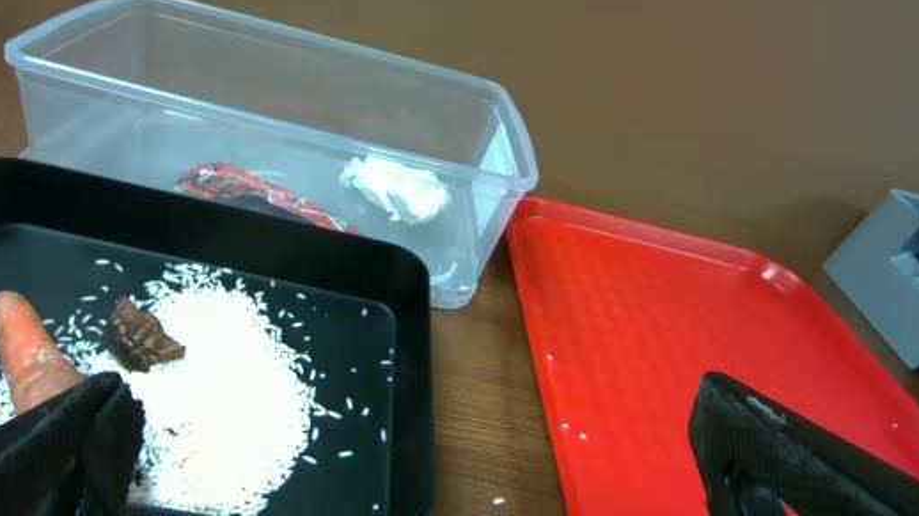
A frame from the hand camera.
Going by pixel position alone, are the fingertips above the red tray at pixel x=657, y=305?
no
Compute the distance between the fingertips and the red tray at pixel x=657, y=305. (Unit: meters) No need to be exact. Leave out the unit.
0.41
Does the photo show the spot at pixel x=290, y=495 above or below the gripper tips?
below
